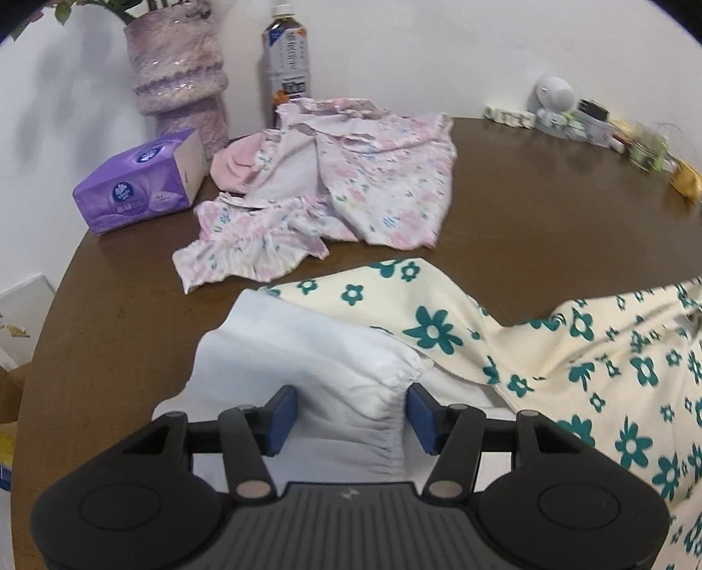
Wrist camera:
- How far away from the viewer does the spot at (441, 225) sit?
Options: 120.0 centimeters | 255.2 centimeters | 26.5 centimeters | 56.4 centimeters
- 26.5 centimeters
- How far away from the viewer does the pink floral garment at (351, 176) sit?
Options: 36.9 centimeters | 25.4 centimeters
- 25.4 centimeters
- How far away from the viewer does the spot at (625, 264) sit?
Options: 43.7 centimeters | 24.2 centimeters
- 24.2 centimeters
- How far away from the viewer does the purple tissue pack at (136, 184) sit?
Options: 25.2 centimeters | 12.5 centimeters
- 25.2 centimeters
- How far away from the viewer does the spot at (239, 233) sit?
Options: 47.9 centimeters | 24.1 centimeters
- 24.1 centimeters
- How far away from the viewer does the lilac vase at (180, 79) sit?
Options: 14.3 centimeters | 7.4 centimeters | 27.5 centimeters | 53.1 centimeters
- 27.5 centimeters
